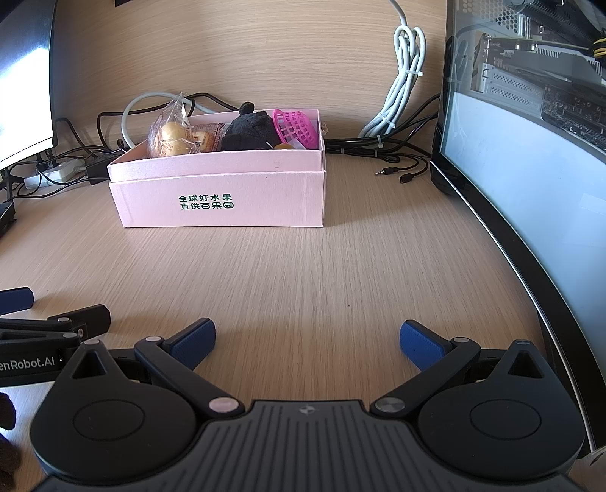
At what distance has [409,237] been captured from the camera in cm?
22.4

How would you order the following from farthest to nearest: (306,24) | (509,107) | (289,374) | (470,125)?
(306,24), (470,125), (509,107), (289,374)

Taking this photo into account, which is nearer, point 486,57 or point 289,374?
point 289,374

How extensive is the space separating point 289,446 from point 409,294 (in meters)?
0.149

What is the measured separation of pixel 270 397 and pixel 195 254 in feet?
0.421

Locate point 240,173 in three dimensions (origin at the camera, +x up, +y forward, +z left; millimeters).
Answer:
(60, 196, 48)

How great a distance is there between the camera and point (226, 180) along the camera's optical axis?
0.200 metres

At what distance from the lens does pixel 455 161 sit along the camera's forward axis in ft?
0.870

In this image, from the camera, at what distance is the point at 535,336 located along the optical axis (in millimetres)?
137

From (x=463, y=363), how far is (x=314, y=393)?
78mm

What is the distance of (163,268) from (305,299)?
4.35 inches

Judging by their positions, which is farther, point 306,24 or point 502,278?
point 306,24

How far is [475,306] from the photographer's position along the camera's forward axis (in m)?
0.163

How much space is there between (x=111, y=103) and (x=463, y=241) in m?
0.551

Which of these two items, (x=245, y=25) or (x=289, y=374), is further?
(x=245, y=25)

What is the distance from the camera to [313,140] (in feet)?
0.918

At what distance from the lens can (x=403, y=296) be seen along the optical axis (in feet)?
0.566

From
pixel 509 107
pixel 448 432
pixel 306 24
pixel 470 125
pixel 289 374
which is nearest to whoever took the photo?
pixel 448 432

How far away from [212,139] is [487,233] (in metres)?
0.289

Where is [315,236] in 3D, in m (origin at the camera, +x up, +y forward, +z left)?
(0.015, 0.222, -0.007)

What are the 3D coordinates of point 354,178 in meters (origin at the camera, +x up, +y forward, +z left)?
(0.088, 0.312, -0.056)

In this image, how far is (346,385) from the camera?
12.7 cm

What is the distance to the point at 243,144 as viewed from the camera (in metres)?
0.256
